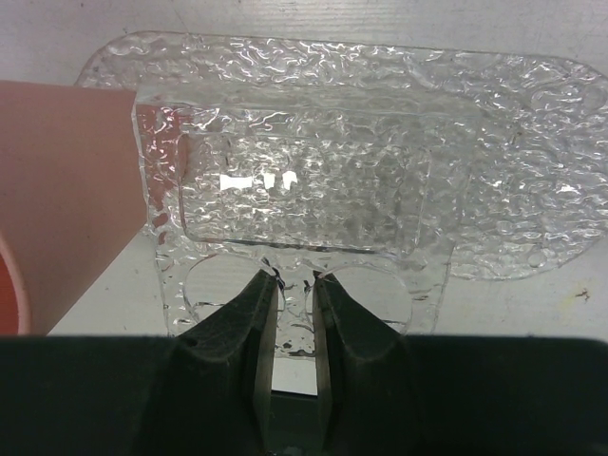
how far between the surface at [467, 258] and the surface at [96, 271]
[millimeters] Use a full sentence.

The vector from the surface at [467, 258] to the surface at [96, 271] has a length of 184 mm.

How far is the surface at [62, 68] to the surface at [269, 313] (millimeters)? Use a full sentence.

From the surface at [62, 68] to the surface at [269, 313] it is 178 mm.

Let me know the depth of the surface at [467, 258]. [millimeters] Use a full sentence.

Relative to the camera, the surface at [467, 258] sits at a depth of 210 mm.

How far away does the surface at [269, 313] sit from the point where this was shot (millimeters)? Tell me briefly.

The scene depth at the surface at [269, 313] is 117 mm.

Length of the straight line joining the surface at [313, 376] and the surface at [542, 329] (millimeters)? Use a full sentence.

The straight-line distance between the surface at [313, 376] and the surface at [542, 329] is 150 mm.

At what distance from the camera does the surface at [96, 271] appear (millimeters)? Tell me briefly.

The scene depth at the surface at [96, 271] is 125 mm.

Who is nearer to the camera, the surface at [313, 376] or the surface at [568, 147]? Use a full sentence.

Between the surface at [313, 376] and the surface at [568, 147], the one closer to the camera is the surface at [568, 147].

What depth does the camera see the surface at [62, 68] at (millimeters)? Use a full sentence.

In camera coordinates, the surface at [62, 68] has a depth of 195 mm.

